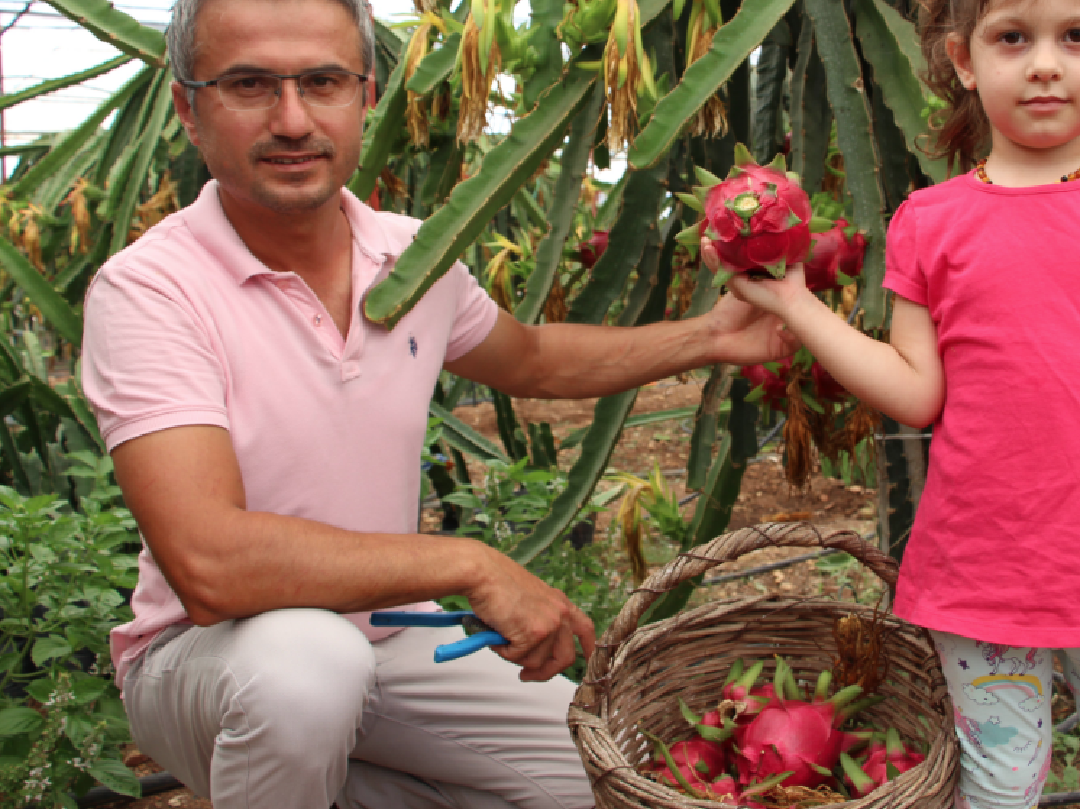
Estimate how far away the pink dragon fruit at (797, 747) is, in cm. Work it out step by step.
Opposite edges: (734, 737), (845, 737)
Physical size ~ 11.3 cm
Apparent size = 845 - 734 = 111 px
Focal length ~ 1090 px
Depth = focal length * physical size / apparent size = 1090 * 11.3 / 111 = 111.0 cm
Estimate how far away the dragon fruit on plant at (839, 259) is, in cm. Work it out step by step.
Opposite edges: (838, 219), (837, 289)
Physical size ~ 7.8 cm
Apparent size = sqrt((838 - 837)**2 + (289 - 219)**2) = 70 px
Depth = focal length * physical size / apparent size = 1090 * 7.8 / 70 = 121.5 cm
